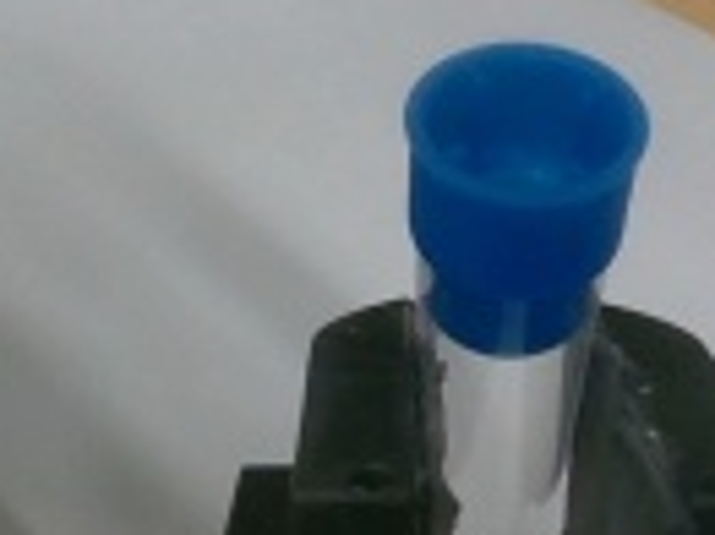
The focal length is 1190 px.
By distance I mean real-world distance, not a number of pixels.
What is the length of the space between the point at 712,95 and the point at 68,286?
0.22 m

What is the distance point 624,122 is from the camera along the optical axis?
0.07 metres

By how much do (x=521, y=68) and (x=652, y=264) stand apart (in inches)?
11.07

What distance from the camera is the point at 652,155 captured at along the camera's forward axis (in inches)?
14.82

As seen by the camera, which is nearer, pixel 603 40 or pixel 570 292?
pixel 570 292

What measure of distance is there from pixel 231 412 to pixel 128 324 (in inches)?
1.69

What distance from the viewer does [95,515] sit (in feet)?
0.91

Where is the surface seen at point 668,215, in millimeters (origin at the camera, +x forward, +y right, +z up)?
(356, 94, 15)

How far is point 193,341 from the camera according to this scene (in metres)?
0.32

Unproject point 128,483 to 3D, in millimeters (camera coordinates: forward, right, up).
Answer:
(284, -55, -52)

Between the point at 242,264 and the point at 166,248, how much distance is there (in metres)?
0.02

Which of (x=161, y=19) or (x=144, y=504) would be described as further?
(x=161, y=19)

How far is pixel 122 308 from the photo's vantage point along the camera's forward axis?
327 mm

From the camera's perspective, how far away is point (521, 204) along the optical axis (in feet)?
0.22

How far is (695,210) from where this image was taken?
35.8 cm

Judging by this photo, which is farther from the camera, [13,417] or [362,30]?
[362,30]

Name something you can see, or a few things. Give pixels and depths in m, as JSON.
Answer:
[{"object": "blue cap", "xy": [526, 193], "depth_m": 0.067}]

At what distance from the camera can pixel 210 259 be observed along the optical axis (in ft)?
1.12
